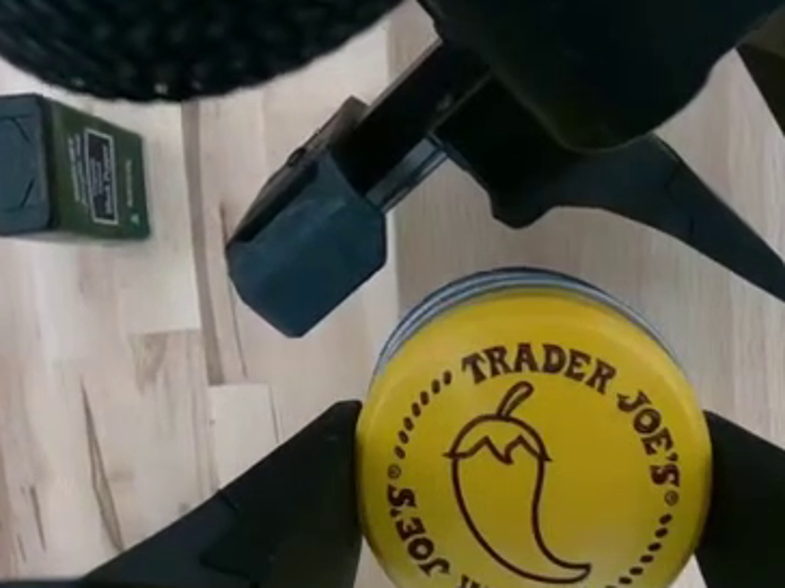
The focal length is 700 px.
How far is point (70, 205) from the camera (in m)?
0.301
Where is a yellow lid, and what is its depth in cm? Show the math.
Position in the image: (535, 462)
Edge pixels: (356, 458), (710, 458)
Apparent size = 710 − 356 = 354 px
Physical size ≈ 4.6 cm
Depth = focal length × physical size / apparent size = 700 × 4.6 / 354 = 9.1 cm
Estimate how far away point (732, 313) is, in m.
0.208
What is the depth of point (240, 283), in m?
0.127
